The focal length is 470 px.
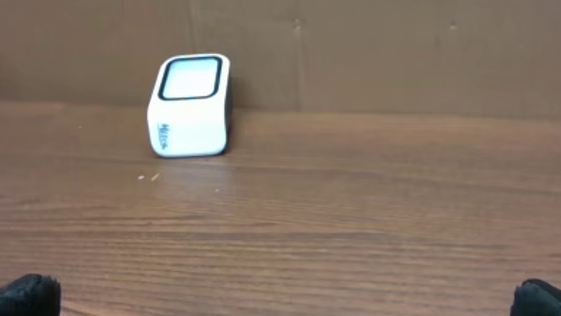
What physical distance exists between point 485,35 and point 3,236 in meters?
0.554

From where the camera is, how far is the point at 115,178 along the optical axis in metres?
0.531

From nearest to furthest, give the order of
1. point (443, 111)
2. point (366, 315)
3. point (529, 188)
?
1. point (366, 315)
2. point (529, 188)
3. point (443, 111)

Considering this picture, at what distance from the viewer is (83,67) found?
0.735 meters

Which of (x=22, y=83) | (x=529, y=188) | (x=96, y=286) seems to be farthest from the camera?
(x=22, y=83)

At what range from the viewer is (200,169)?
0.533 m

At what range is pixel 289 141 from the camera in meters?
0.574

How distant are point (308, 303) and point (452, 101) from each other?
1.194ft

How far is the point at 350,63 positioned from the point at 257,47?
12.8cm

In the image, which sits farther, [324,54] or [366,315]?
[324,54]

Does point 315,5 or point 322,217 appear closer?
point 322,217

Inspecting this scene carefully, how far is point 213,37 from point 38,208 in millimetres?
311

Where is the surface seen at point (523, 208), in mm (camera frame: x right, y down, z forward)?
(218, 45, 421)

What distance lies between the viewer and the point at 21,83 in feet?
2.593

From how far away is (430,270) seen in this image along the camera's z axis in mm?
365

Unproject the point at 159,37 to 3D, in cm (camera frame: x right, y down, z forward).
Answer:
(-17.3, -17.3, 66.9)

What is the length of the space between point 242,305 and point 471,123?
1.251ft

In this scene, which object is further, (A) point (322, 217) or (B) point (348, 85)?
(B) point (348, 85)

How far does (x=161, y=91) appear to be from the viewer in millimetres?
559

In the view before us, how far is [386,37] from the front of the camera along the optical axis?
578 millimetres

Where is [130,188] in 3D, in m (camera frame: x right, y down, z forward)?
(-0.159, 0.032, 0.505)

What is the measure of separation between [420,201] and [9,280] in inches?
14.20

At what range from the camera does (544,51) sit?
0.534m
